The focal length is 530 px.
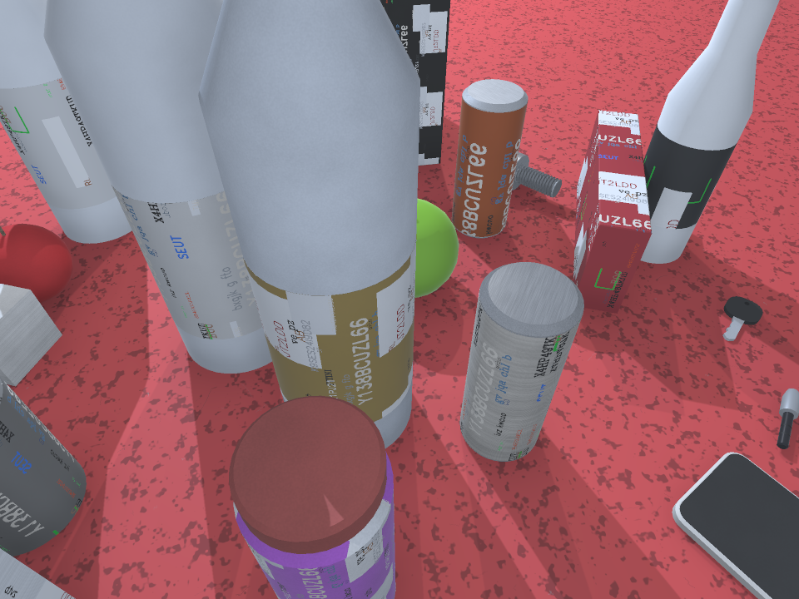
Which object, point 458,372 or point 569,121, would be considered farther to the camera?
point 569,121

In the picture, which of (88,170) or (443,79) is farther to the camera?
(443,79)

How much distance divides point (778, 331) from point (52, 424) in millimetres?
552

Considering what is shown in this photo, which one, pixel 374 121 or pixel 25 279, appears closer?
pixel 374 121

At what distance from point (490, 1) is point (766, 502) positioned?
0.951m

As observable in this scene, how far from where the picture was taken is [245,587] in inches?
11.73

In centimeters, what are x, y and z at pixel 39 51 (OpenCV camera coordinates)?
(-26.4, -18.3, 39.1)

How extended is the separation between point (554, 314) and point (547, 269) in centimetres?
3.2

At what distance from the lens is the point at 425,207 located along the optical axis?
418 millimetres

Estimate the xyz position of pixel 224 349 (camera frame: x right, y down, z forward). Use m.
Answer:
(-0.125, 0.035, 0.379)

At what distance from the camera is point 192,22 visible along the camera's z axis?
0.242m

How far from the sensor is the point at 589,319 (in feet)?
1.434

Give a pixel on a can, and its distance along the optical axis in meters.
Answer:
(517, 357), 0.269 meters

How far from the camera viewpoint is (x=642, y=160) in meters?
0.445

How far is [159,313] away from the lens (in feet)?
1.453

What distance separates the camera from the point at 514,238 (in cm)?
51.0

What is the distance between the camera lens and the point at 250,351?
1.271 ft

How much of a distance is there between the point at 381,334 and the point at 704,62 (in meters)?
0.314
